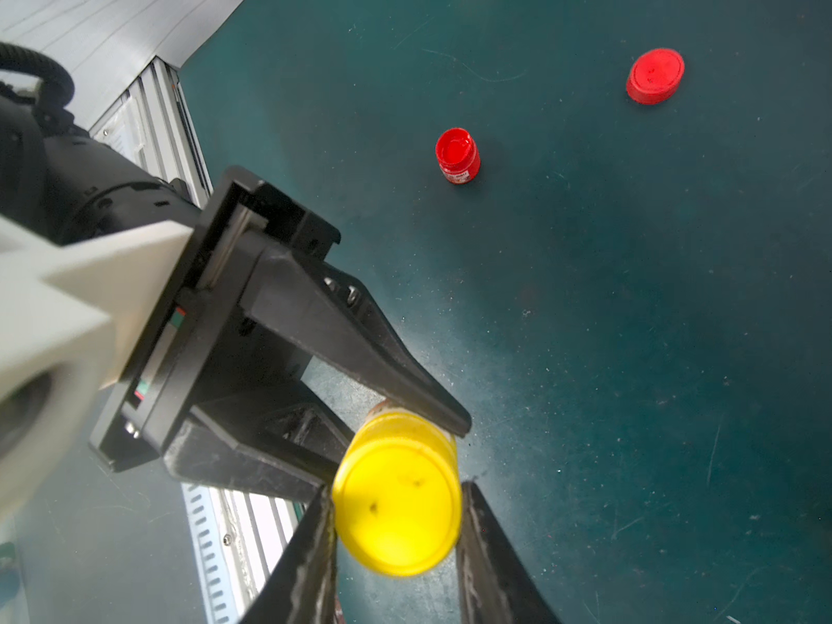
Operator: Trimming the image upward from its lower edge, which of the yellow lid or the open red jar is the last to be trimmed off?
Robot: the open red jar
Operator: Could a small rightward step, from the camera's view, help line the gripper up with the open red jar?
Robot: yes
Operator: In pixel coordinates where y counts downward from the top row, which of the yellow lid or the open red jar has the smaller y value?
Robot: the open red jar
